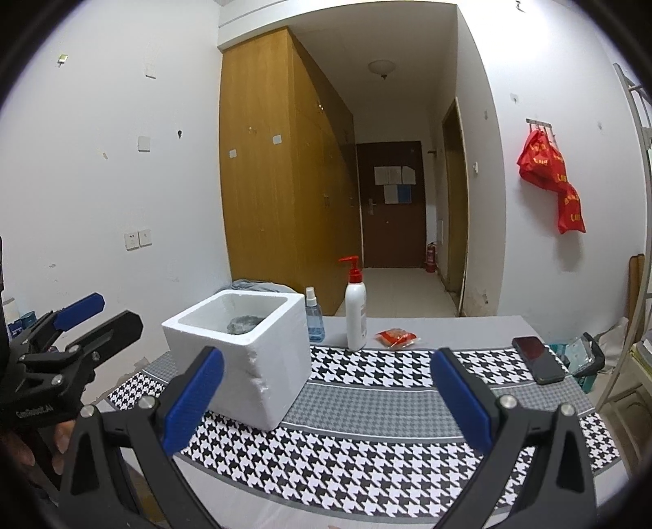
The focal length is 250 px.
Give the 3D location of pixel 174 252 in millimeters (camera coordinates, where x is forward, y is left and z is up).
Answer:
(1271, 894, 142)

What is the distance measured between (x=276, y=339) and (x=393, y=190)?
377.9 centimetres

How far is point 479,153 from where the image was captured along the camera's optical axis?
135.3cm

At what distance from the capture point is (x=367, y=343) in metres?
0.546

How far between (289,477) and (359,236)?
3.694 metres

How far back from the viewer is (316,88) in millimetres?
1813

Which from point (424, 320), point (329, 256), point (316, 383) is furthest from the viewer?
point (329, 256)

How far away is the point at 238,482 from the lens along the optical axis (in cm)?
22.0

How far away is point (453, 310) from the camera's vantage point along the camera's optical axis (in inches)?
90.09

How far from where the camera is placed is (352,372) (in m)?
0.448

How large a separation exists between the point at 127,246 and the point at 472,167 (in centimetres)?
233.6

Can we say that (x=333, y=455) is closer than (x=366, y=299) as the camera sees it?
Yes

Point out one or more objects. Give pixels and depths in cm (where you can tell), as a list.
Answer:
- table (397,339): 50.7 cm
- small blue spray bottle (314,315): 56.6 cm
- white pump bottle (355,313): 49.7 cm
- black phone (538,359)

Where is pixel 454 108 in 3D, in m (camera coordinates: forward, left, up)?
(1.668, -1.169, 1.535)

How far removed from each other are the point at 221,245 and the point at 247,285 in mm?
349

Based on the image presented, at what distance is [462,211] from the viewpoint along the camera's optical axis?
8.017ft

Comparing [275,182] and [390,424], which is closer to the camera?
[390,424]

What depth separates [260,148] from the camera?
1.471m
